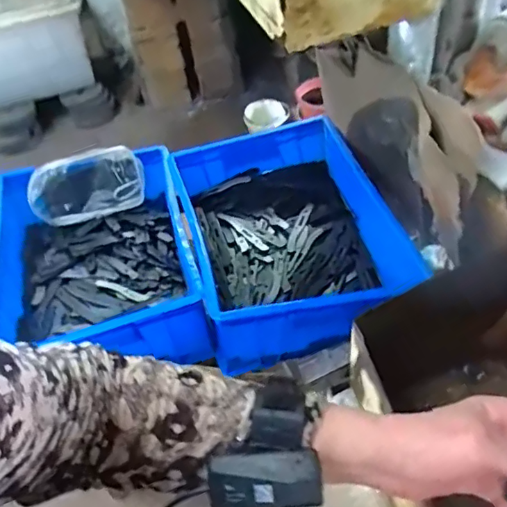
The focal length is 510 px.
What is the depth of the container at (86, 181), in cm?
92.0
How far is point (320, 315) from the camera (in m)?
0.782
